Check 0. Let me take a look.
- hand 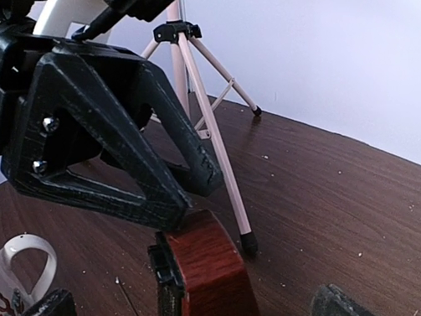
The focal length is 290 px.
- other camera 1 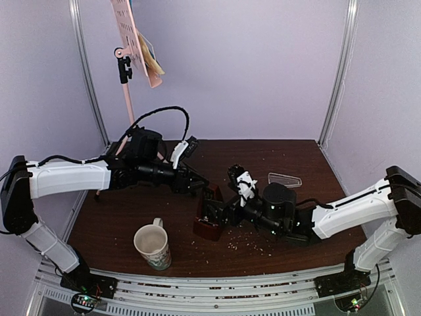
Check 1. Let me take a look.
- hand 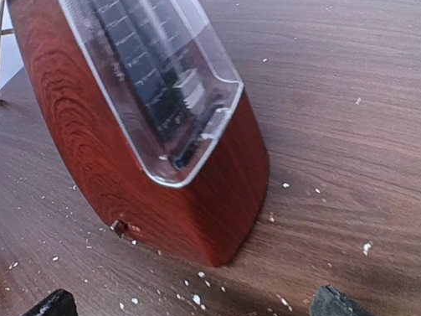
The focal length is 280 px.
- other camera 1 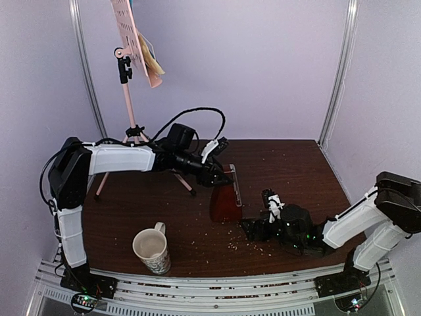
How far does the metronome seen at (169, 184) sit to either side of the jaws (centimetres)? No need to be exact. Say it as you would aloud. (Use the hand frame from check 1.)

one centimetre left

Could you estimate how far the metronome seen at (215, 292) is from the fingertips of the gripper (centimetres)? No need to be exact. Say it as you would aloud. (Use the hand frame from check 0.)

one centimetre

